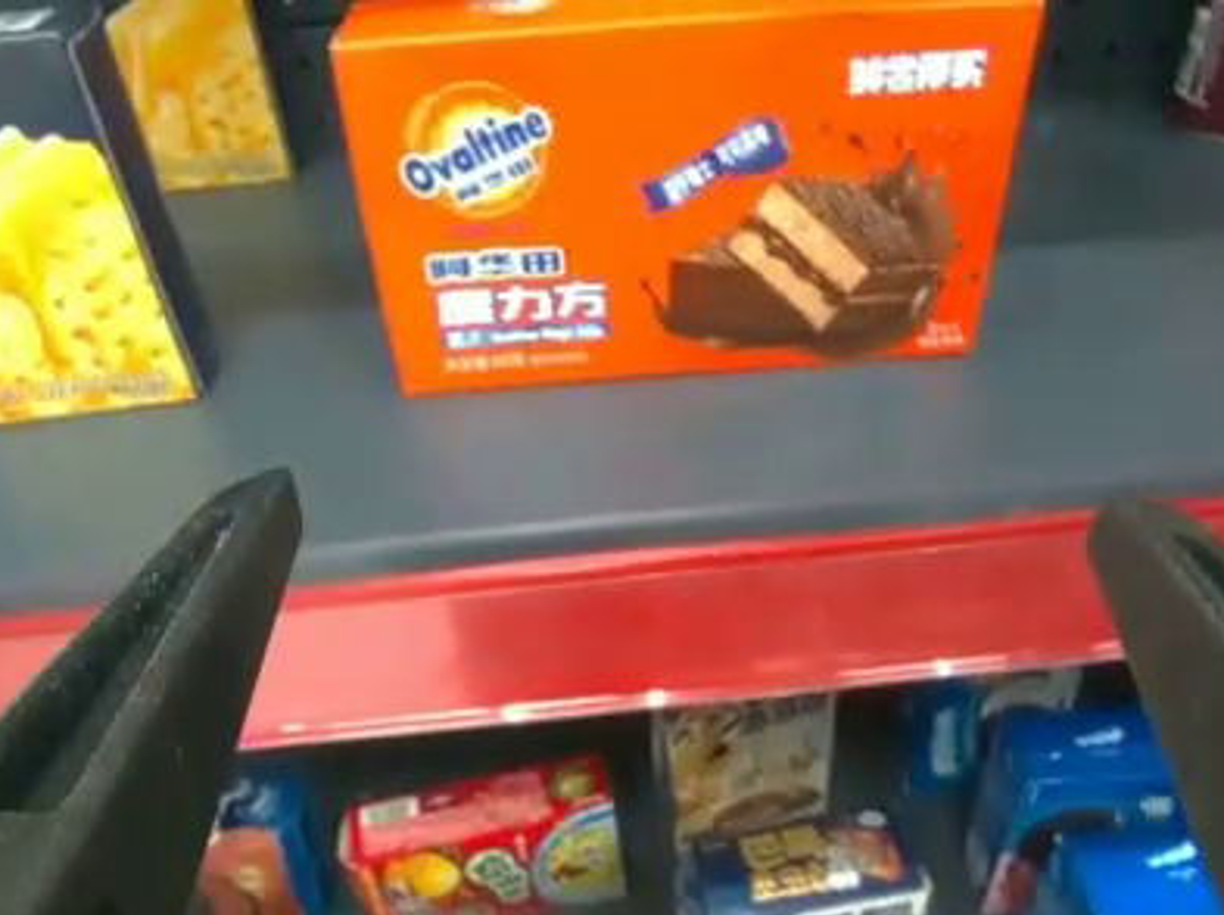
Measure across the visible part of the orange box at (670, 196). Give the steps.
Real size ~ 16.5 cm
Edges: (359, 196), (1004, 196)
Apparent size = 1004 - 359 = 645 px
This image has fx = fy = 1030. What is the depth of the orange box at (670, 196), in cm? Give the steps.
Distance from the camera = focal length * real size / apparent size = 1030 * 16.5 / 645 = 26.3 cm
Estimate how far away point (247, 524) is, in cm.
11.1
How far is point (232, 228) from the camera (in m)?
0.390
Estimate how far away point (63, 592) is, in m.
0.233
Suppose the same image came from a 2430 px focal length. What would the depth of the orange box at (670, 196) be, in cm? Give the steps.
Distance from the camera = focal length * real size / apparent size = 2430 * 16.5 / 645 = 62.2 cm
